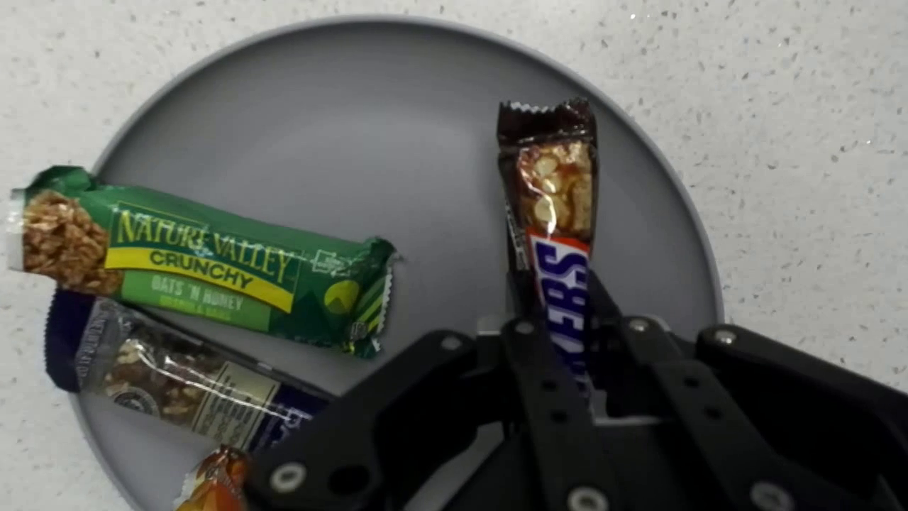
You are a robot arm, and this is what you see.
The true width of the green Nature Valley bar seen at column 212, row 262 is 40 millimeters.
